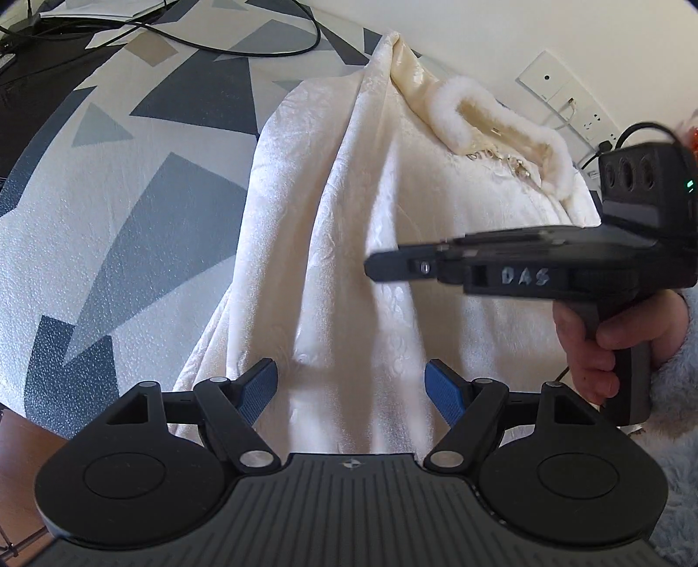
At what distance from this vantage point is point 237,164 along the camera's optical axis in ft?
0.70

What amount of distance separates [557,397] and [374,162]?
0.21 meters

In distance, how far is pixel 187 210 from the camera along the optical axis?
0.19 m

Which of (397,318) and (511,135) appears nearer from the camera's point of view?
(397,318)

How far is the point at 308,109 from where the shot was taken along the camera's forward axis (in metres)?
0.22

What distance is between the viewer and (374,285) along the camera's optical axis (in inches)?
7.69

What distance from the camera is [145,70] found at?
20.9cm

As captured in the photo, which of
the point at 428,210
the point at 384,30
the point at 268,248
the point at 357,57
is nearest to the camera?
the point at 268,248

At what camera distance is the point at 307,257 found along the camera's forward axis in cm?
17.7

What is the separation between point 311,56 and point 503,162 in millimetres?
277

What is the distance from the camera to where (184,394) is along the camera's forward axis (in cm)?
8.8

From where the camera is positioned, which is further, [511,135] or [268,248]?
[511,135]

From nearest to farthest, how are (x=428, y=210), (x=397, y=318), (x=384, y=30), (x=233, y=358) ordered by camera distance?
1. (x=233, y=358)
2. (x=397, y=318)
3. (x=428, y=210)
4. (x=384, y=30)

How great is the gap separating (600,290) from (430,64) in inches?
19.77

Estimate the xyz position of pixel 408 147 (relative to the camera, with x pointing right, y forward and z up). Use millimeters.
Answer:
(57, 294, 136)

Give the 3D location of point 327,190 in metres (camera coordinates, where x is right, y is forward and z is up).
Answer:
(-0.014, 0.192, 0.059)

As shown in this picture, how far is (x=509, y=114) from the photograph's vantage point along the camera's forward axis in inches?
13.89

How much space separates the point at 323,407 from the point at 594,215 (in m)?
0.47

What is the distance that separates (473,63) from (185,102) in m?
0.51

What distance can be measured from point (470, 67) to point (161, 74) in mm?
513

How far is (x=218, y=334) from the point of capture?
0.15 meters

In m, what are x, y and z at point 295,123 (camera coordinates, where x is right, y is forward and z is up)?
(-0.039, 0.210, 0.116)

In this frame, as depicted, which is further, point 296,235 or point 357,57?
point 357,57
